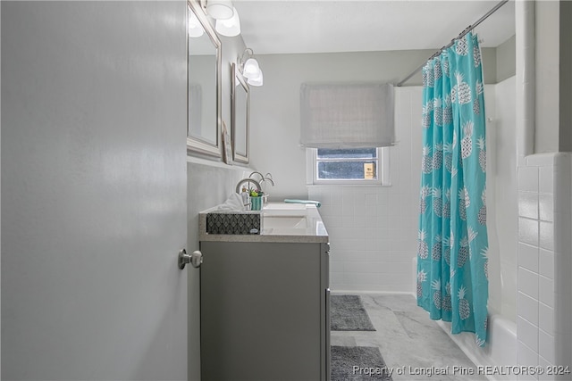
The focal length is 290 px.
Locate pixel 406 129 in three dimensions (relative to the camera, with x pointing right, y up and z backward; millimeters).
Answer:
(1213, 614, -2883)

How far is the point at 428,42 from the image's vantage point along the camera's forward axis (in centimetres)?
275

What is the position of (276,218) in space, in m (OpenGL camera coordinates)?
(-0.07, -0.20, -2.03)

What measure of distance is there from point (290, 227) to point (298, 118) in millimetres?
1425

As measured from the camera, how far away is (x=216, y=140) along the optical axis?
1.80 meters

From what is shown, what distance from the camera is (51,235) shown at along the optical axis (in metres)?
0.37

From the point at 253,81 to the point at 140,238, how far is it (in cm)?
204

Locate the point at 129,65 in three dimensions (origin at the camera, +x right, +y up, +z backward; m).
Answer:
(-0.30, 0.24, -0.54)

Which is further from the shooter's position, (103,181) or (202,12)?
(202,12)

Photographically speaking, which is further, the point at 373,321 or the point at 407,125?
the point at 407,125

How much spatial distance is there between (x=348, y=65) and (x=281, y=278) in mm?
2451

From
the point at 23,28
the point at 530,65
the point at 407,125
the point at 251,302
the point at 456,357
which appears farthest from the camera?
the point at 407,125

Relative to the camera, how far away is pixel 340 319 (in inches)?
90.9

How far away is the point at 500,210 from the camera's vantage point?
8.71 ft

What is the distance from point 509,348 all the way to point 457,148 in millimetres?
1168

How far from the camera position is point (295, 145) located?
3008 millimetres

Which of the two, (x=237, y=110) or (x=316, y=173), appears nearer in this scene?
(x=237, y=110)

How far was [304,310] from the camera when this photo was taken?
1325 millimetres

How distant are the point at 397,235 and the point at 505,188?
1.03 metres

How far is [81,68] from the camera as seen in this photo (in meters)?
0.42

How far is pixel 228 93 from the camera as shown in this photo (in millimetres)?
2158

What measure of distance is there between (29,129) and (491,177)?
129 inches

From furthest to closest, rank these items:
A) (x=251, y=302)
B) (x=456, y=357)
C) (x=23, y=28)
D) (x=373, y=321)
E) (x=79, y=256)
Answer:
1. (x=373, y=321)
2. (x=456, y=357)
3. (x=251, y=302)
4. (x=79, y=256)
5. (x=23, y=28)
